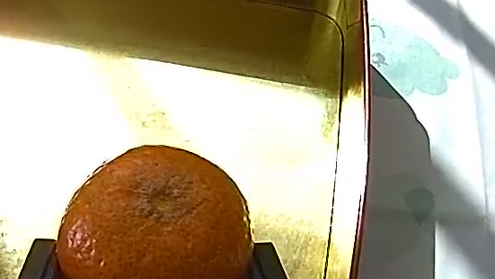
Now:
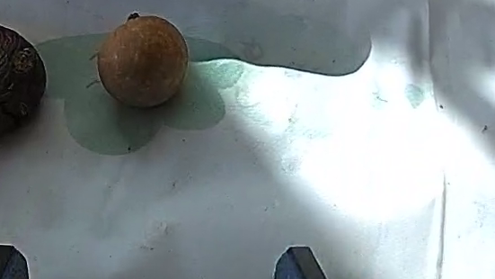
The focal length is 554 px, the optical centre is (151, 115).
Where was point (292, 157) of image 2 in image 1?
out of view
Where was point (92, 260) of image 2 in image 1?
out of view
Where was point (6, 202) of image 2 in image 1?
out of view
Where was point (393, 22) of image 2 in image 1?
out of view
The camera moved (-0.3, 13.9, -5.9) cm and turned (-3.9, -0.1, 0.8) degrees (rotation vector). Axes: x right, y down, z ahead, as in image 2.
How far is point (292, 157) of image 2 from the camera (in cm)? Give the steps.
In image 1: out of view, so can't triangulate
Depth ≈ 14.7 cm
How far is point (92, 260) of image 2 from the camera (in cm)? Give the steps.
In image 1: out of view, so can't triangulate
Depth ≈ 13.4 cm
